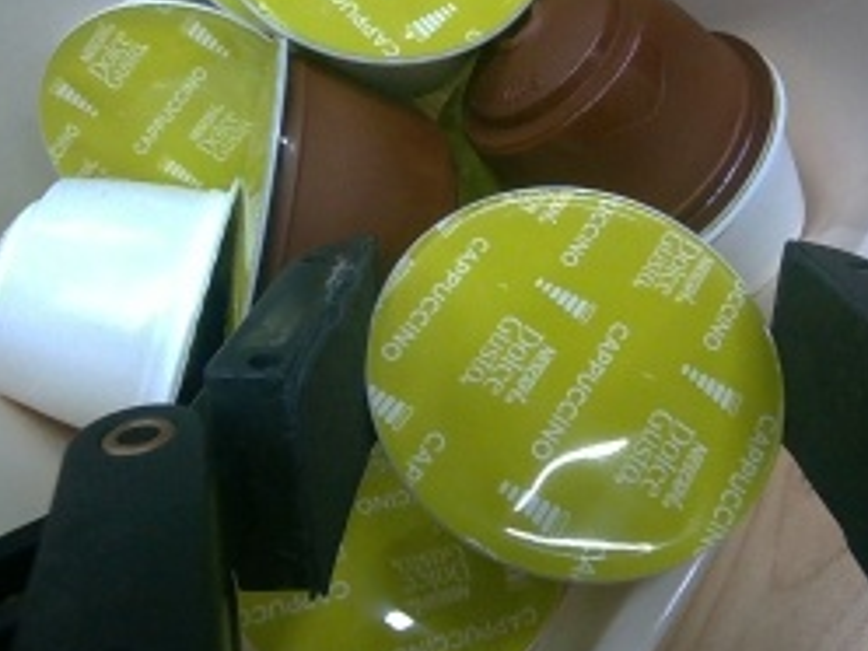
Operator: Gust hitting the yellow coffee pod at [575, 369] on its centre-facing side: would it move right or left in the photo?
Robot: right
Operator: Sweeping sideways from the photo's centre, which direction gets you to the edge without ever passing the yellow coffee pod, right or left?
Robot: left
